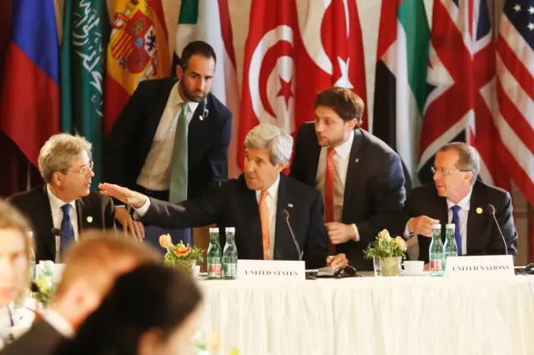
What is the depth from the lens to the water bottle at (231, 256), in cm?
806.2
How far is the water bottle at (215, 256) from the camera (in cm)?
803.1
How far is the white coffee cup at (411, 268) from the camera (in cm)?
856.2
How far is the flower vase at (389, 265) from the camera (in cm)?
835.9
